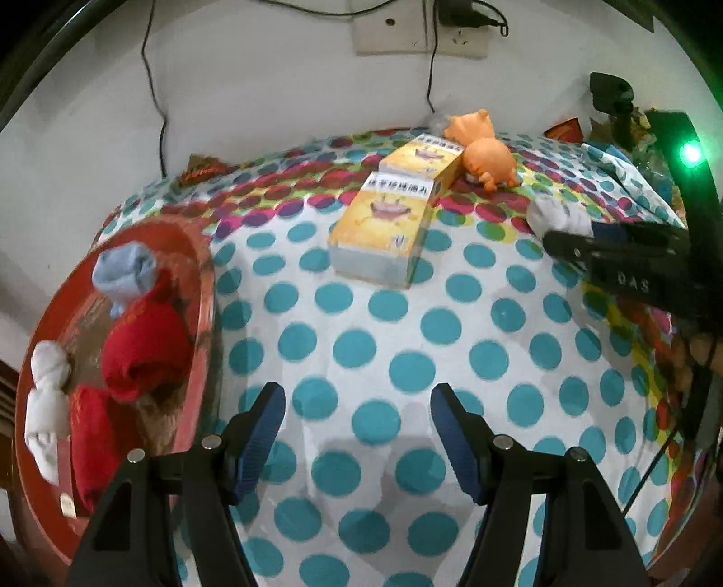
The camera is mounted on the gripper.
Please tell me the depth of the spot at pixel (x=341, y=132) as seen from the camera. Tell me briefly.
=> The range from the camera to the spot at pixel (x=341, y=132) is 12.0 in.
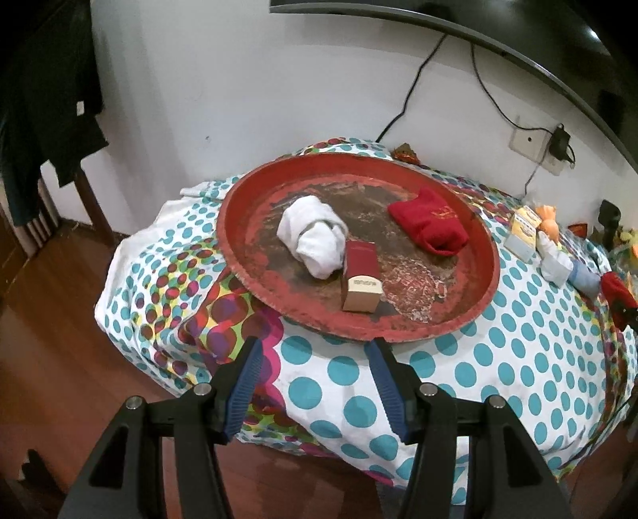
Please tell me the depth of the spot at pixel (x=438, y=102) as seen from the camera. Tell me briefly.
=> The range from the camera to the spot at pixel (x=438, y=102) is 13.9 in.
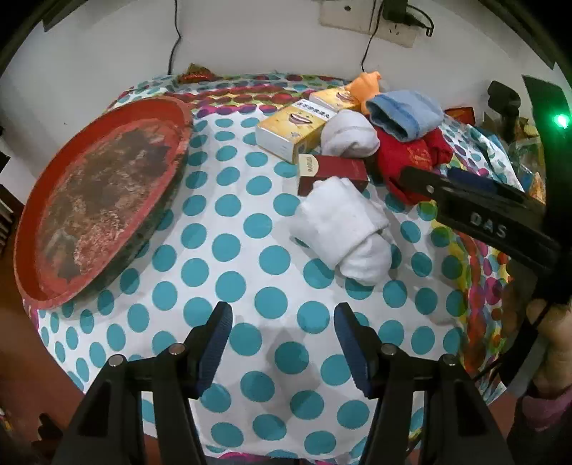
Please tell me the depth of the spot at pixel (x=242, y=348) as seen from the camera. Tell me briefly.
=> The range from the camera to the spot at pixel (x=242, y=348) is 5.8 in.
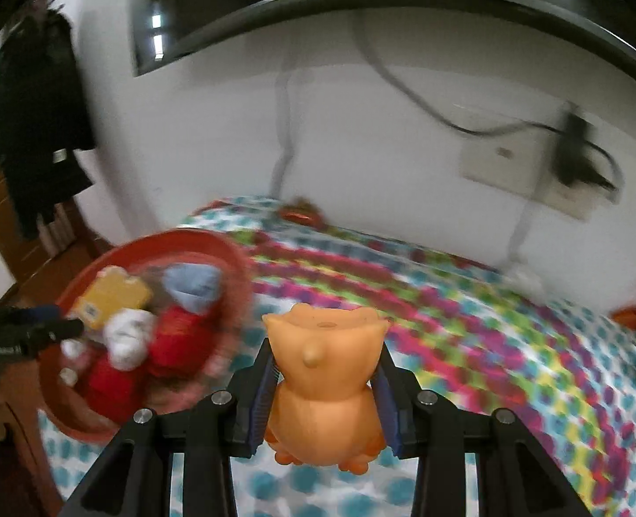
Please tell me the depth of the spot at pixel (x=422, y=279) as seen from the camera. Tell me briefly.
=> The range from the camera to the spot at pixel (x=422, y=279) is 12.1 in.
